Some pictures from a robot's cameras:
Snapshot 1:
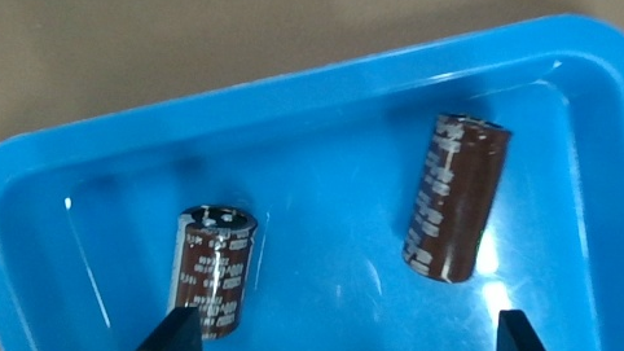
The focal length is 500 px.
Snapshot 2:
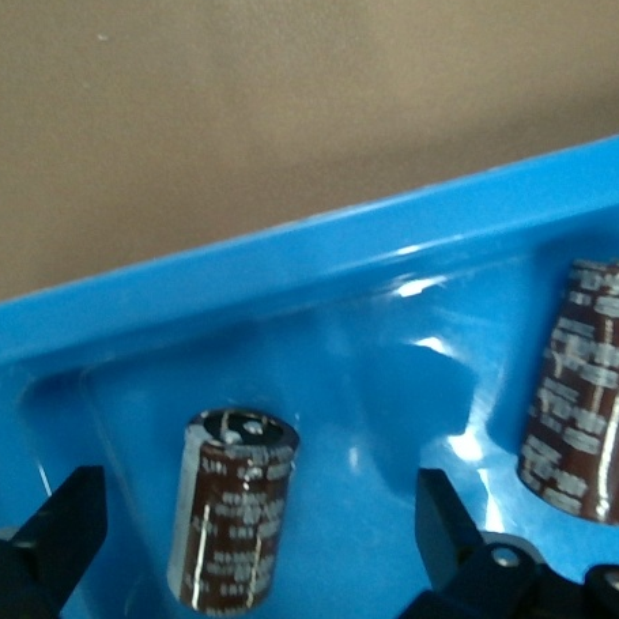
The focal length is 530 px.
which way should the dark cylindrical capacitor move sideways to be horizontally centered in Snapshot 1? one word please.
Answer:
left
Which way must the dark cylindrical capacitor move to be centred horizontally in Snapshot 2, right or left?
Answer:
left
